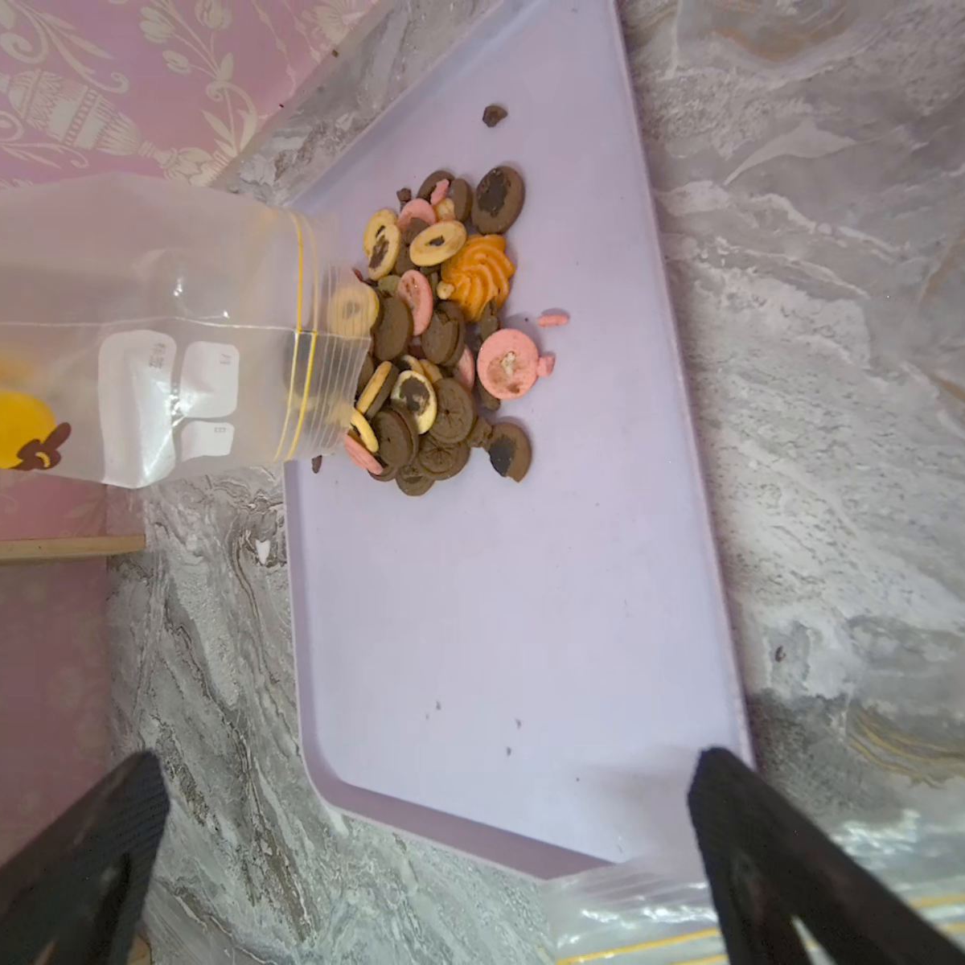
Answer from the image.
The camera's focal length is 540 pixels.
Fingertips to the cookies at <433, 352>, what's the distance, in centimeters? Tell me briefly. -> My estimate: 20.9 centimeters.
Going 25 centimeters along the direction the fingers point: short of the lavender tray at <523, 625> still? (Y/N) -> N
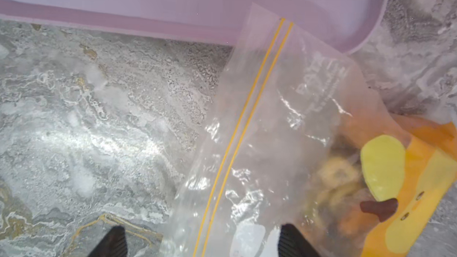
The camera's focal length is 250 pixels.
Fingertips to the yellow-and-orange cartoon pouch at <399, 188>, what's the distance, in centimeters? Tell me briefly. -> My estimate: 14.7 centimeters.
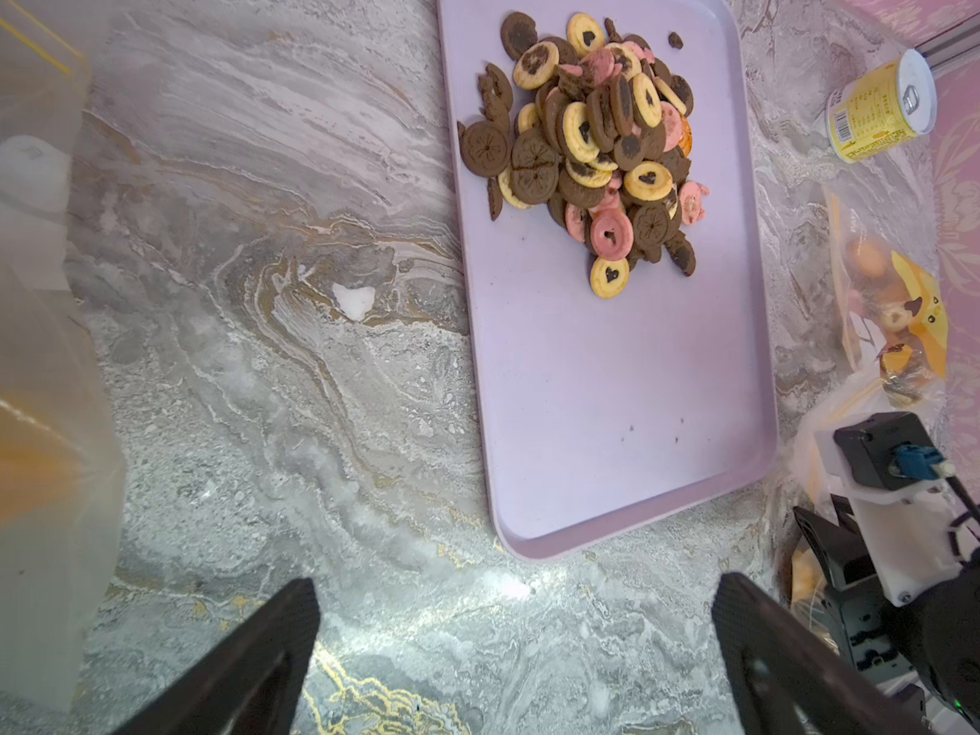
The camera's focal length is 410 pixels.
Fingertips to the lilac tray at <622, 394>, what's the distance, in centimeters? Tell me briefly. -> My estimate: 21.5 centimeters.
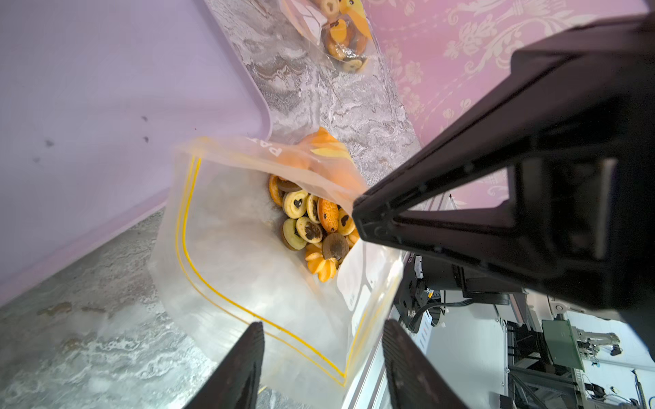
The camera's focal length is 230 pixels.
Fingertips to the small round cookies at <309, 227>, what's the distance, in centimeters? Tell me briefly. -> My estimate: 13.6 centimeters.
